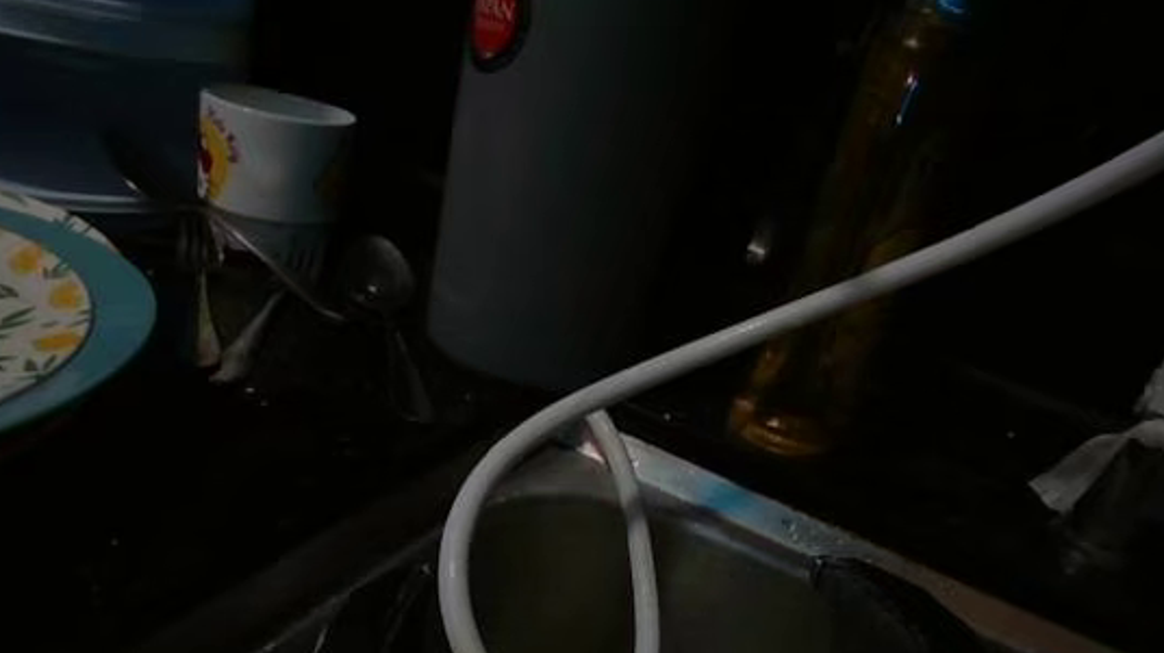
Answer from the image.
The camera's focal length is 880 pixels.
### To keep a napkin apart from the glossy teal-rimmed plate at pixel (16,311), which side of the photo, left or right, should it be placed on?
Right.

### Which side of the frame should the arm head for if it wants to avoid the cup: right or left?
Right.

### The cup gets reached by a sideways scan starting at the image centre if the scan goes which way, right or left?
Left.

